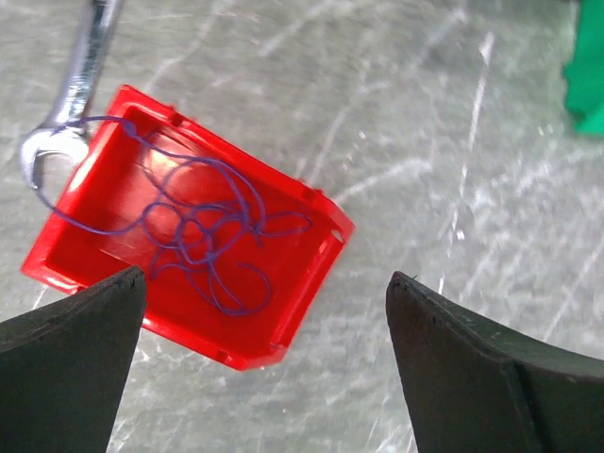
Depth to the tilted red bin @ (299,283), please. A rough figure will do.
Answer:
approx. 30 cm
how much further back is the surface at (493,282) compared to the steel wrench @ (77,85)
A rough figure will do.
Answer:
approx. 11 cm
Between the tilted red bin @ (299,283) and the surface at (509,205), what's the distance? A rough figure will do.
Answer:
approx. 22 cm
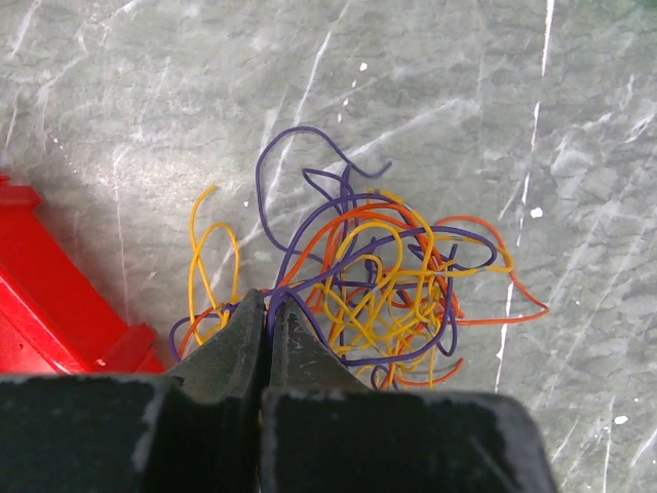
Depth to the surface at (339,36), please. A rough figure will do.
Answer:
approx. 23 cm
how much further back is the surface at (493,318) compared to the surface at (141,201)
A rough figure will do.
Answer:
approx. 4 cm
Between the surface at (540,328) and the surface at (141,201), what's the distance? A rough figure will do.
Answer:
approx. 24 cm
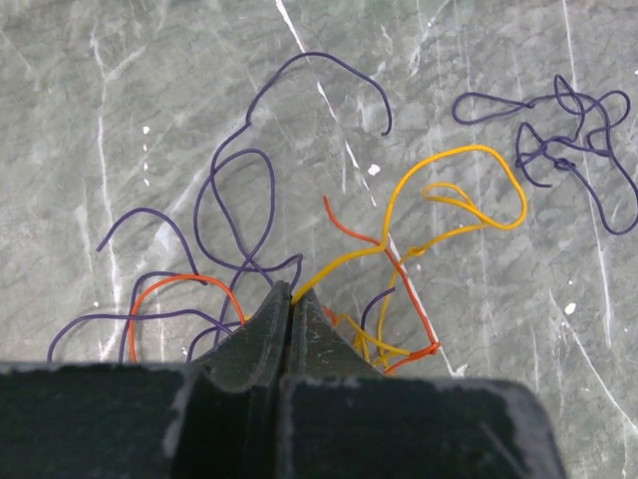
Depth to the surface at (1,132), please. A rough figure will do.
Answer:
approx. 22 cm
how much further back is the surface at (633,307) compared to the surface at (39,349)
A rough figure will do.
Answer:
approx. 5 cm
Between the surface at (39,349) and the surface at (489,337), what's the distance? A rough figure will do.
Answer:
approx. 24 cm
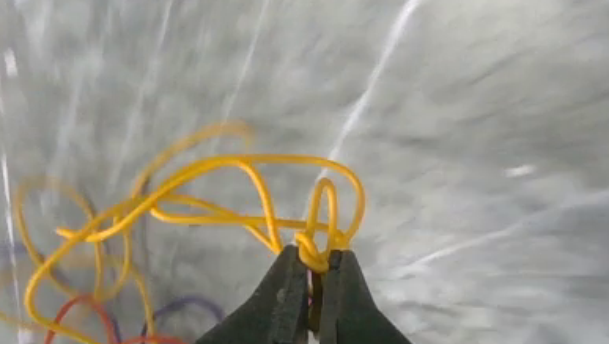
Depth to the surface at (265,228), please. A rough figure will do.
Answer:
approx. 23 cm
how much further back is the surface at (11,143) compared to the surface at (524,98)
A rough figure will do.
Answer:
approx. 11 cm
Between the surface at (472,324) and the surface at (90,161), what's the distance? A rough figure will do.
Answer:
approx. 15 cm
